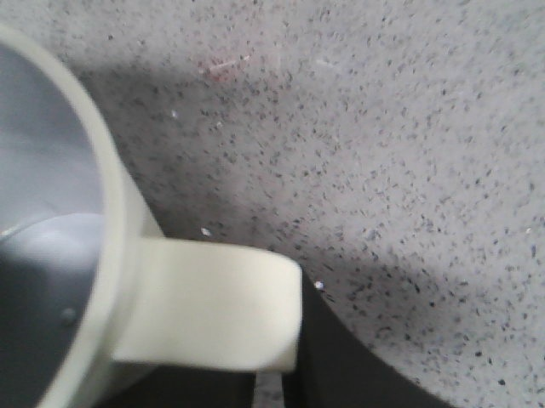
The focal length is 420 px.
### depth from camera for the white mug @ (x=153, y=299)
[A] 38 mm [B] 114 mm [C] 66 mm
[C] 66 mm

